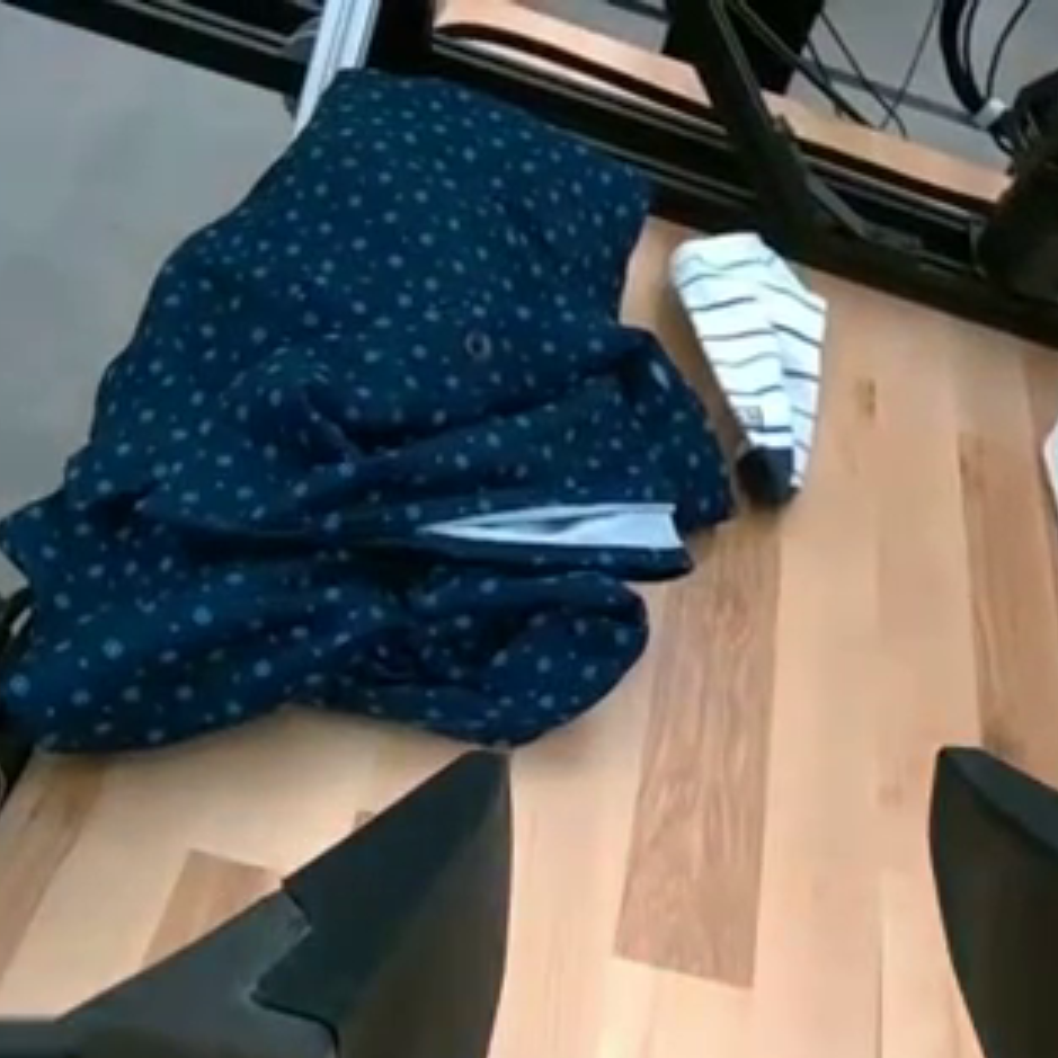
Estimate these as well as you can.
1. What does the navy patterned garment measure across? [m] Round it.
0.21
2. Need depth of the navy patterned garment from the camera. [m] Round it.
0.36
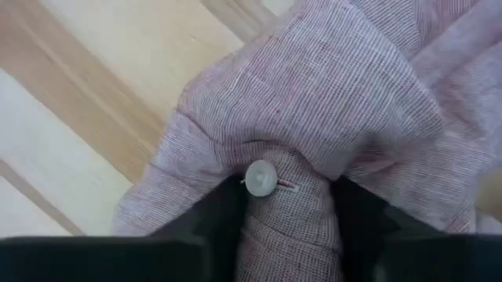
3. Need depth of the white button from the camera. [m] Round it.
0.09
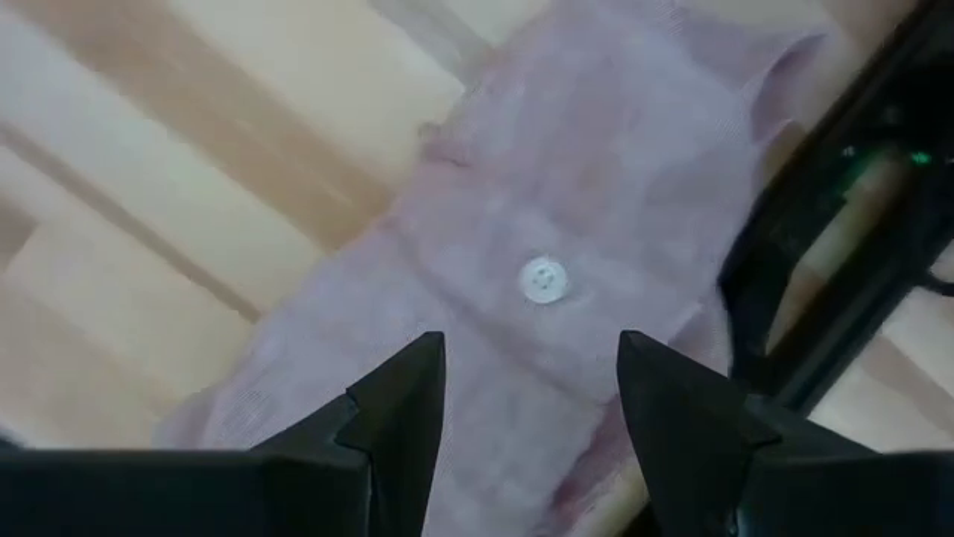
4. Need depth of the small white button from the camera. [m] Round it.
0.21
